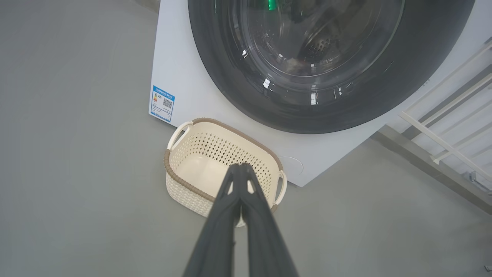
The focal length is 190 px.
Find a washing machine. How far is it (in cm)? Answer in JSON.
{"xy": [303, 70], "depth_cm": 42.1}
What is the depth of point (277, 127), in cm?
45.4
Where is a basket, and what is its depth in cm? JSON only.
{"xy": [212, 146], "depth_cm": 55.4}
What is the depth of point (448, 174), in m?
1.272
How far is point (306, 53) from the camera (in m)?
0.403
